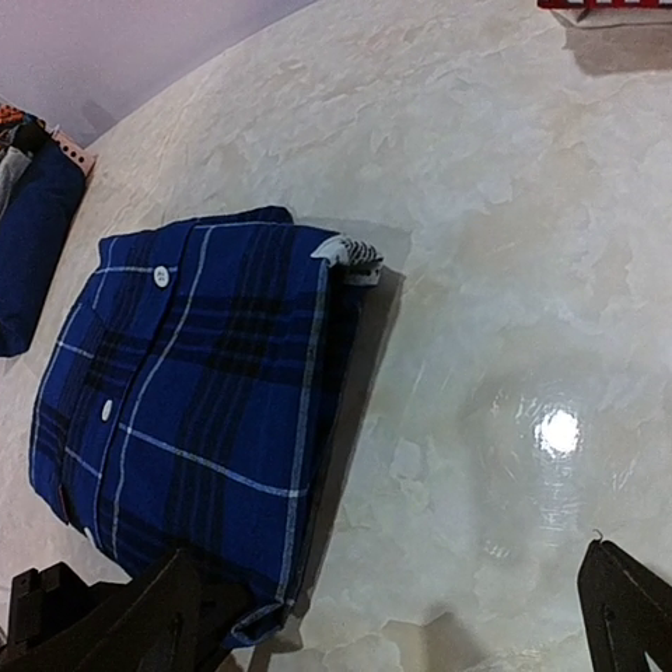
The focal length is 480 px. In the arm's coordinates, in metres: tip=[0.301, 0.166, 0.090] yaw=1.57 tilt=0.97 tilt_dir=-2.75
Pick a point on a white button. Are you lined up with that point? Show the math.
White button: at (163, 279)
Where the gripper would land if it went straight down: (502, 558)
Error right in the image ≈ -0.173 m
Error up in the image ≈ 0.153 m
Image right, in the arm's axes = (cos(yaw), sin(yaw)) = (cos(1.57), sin(1.57)) = (0.001, 1.000)
Image up, in the arm's axes = (-sin(yaw), cos(yaw)) = (-1.000, 0.001)
Move = error right × image right + error up × image up = -0.173 × (0.001, 1.000) + 0.153 × (-1.000, 0.001) = (-0.153, -0.173) m
New position = tip + move = (0.301, 0.166) + (-0.153, -0.173) = (0.148, -0.007) m
Distance to move = √((-0.153)² + (-0.173)²) = 0.231 m
Lined up (within 0.02 m)? 0.231 ≥ 0.02, so no
